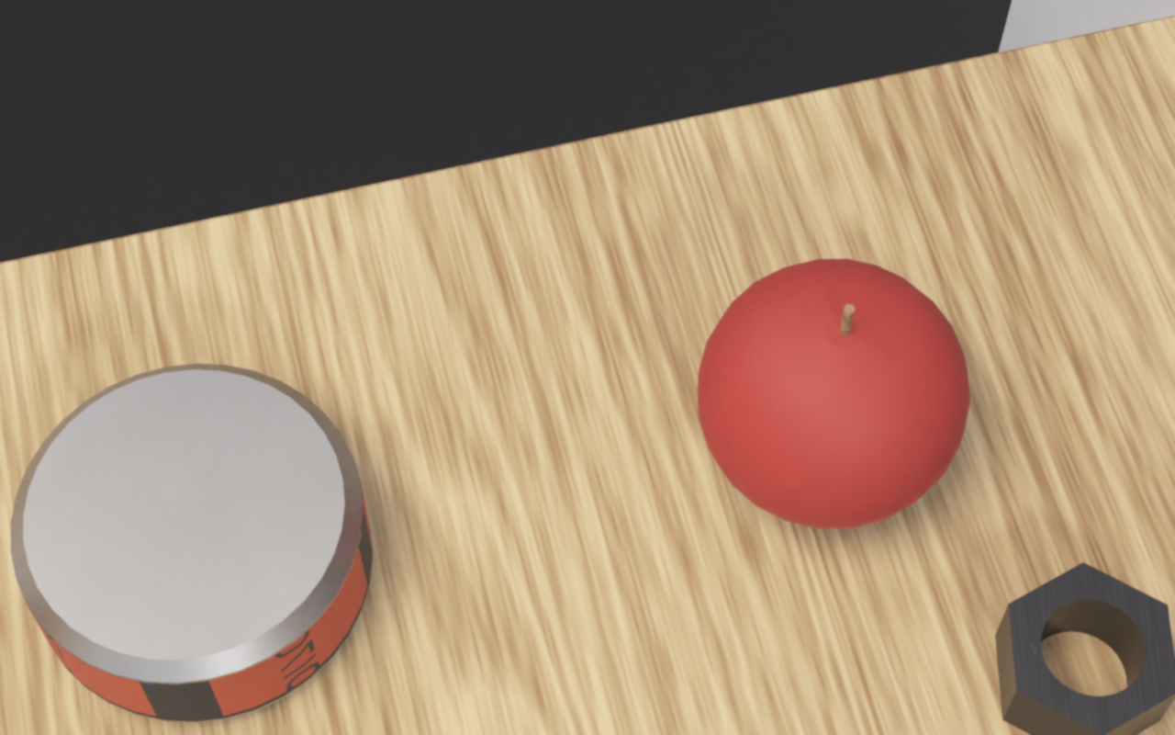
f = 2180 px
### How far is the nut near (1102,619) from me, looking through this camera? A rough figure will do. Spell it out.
five hundred thirty-four millimetres

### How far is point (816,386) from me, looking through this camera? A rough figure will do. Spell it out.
five hundred eleven millimetres

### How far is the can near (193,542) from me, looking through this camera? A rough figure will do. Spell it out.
five hundred nineteen millimetres

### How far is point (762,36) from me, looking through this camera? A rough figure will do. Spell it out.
one thousand twenty-four millimetres

